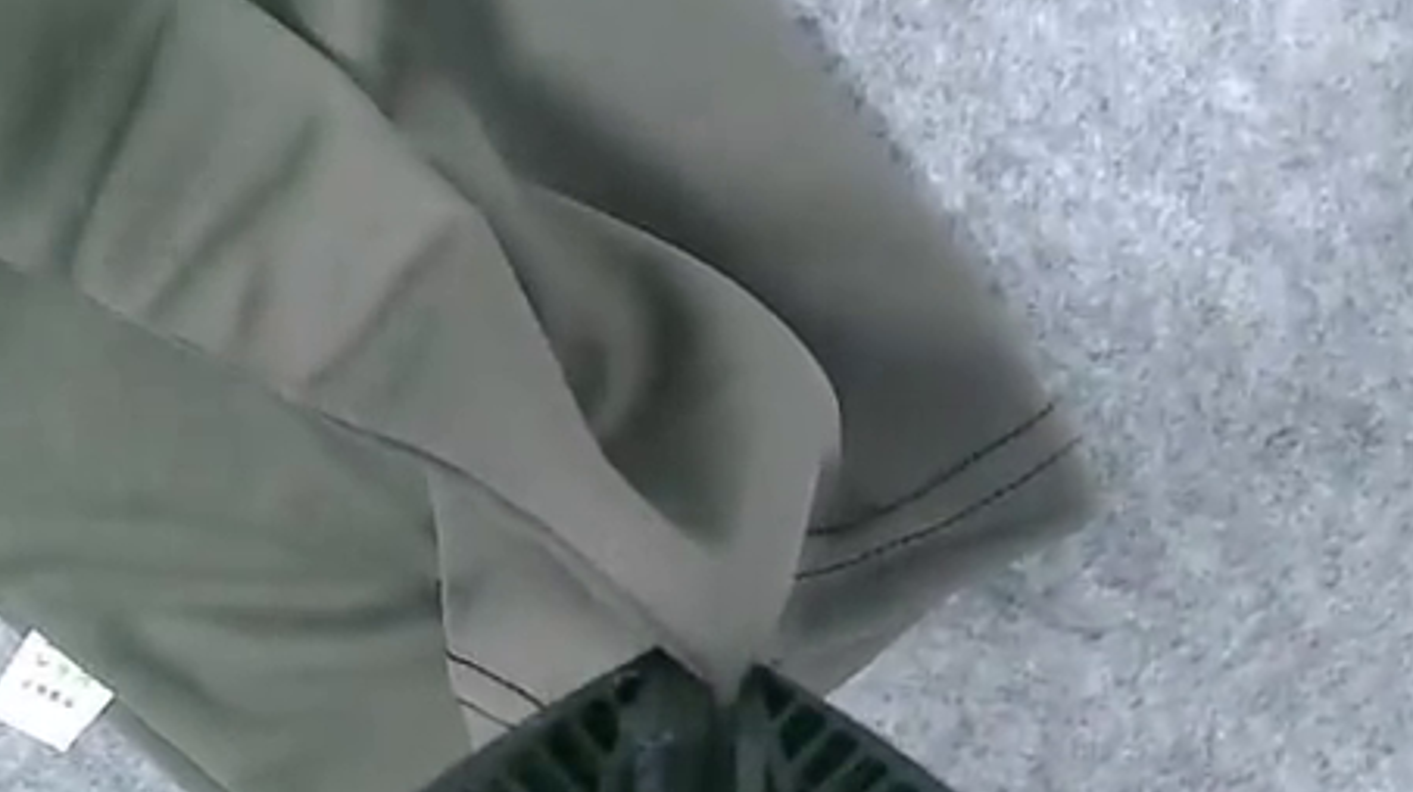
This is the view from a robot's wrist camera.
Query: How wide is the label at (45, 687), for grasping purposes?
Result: 16 millimeters.
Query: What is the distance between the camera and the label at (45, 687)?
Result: 226 millimeters.
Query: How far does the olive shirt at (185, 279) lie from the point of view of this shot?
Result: 191 millimeters.
